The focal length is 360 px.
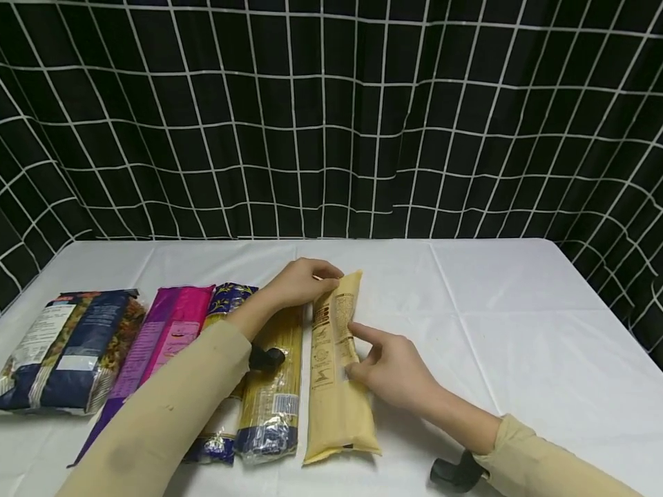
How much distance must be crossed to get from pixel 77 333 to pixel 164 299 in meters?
0.12

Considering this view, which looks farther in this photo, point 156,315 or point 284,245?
point 284,245

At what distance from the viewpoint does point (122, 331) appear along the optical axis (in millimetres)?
525

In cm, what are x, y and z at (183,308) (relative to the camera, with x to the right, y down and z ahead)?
(-23.2, 10.3, 57.4)

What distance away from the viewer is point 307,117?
59.2 centimetres

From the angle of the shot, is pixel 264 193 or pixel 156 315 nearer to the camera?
pixel 156 315

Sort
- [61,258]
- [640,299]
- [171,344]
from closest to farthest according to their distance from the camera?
[171,344], [640,299], [61,258]

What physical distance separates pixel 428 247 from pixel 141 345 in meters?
0.54

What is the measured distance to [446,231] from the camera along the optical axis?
2.427ft

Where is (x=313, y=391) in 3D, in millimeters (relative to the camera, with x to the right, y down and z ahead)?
(-22, 205, 464)

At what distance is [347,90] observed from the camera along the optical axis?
1.859ft

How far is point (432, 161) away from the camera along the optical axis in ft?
2.16

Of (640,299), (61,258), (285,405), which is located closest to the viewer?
(285,405)

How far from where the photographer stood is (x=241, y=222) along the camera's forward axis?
73.4 cm

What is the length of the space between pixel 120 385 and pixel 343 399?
11.47 inches

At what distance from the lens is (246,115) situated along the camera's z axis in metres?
0.59

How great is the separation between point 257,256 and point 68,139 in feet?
1.21

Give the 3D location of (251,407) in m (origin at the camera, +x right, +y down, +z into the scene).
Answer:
(-0.097, 0.215, 0.443)

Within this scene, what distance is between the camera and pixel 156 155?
0.62 metres

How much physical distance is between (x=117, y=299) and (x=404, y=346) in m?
0.42

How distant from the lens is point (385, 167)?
633mm

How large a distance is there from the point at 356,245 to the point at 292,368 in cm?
32.7

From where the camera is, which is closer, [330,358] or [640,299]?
[330,358]
